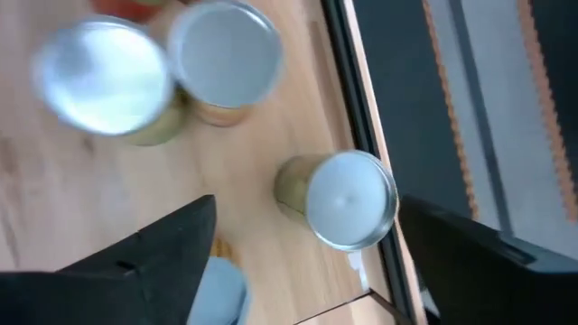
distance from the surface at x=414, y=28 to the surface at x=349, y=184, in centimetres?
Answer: around 140.2 centimetres
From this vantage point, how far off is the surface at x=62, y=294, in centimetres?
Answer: around 4.3 centimetres
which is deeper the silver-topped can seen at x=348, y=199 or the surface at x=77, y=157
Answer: the surface at x=77, y=157
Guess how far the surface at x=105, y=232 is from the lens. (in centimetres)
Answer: around 29.3 centimetres
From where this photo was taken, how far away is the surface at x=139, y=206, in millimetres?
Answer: around 262 millimetres
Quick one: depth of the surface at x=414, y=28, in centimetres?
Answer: around 133.2 centimetres
